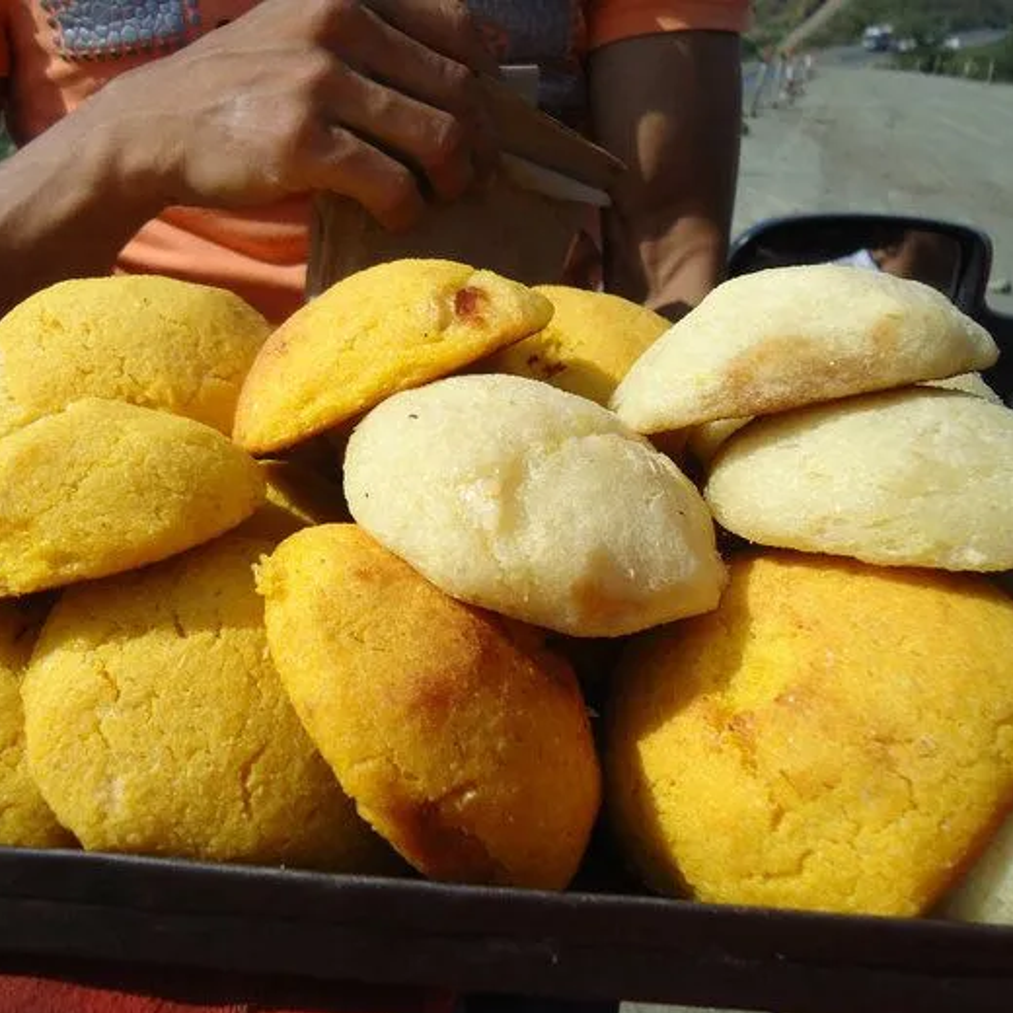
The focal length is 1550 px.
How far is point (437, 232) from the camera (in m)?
0.872
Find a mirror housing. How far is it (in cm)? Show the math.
Position in the image: (875, 250)
Endpoints: (741, 236), (992, 262)
Apparent span = √((992 − 741)² + (262 − 236)²) = 252 px
True span ≈ 18.0 cm
Distance from the camera = focal length × true span ÷ apparent span = 1550 × 18.0 ÷ 252 = 110.7 cm
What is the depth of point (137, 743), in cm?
63.2
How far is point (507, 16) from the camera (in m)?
1.050
